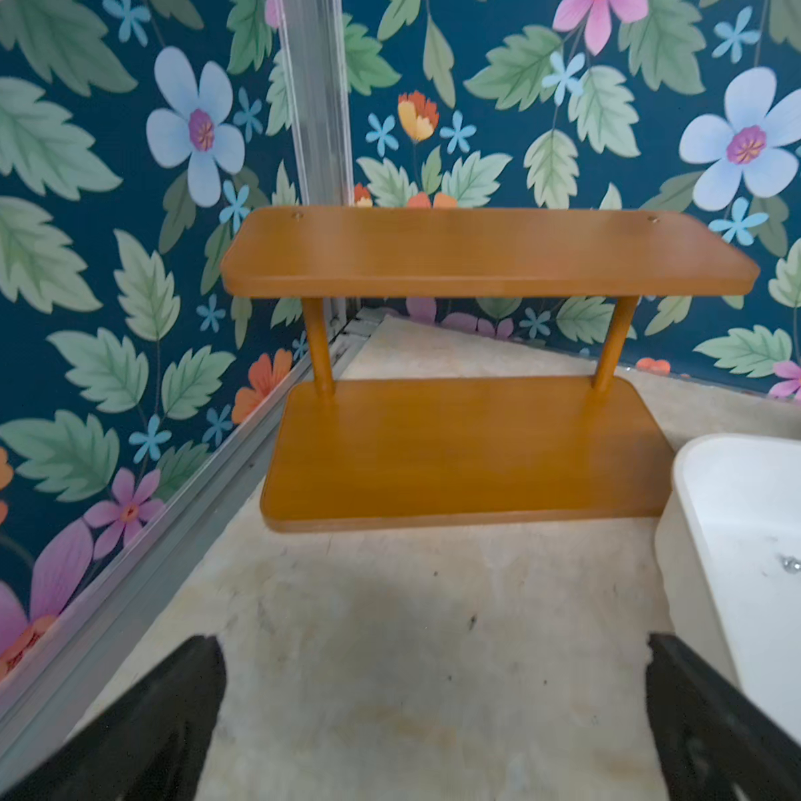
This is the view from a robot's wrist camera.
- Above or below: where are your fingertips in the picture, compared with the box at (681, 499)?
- Below.
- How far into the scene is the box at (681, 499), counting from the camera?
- 0.235 m.
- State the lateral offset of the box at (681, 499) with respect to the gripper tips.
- 0.125 m right.
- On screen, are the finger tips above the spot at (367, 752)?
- Yes.
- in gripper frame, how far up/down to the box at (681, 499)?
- 0.061 m down.
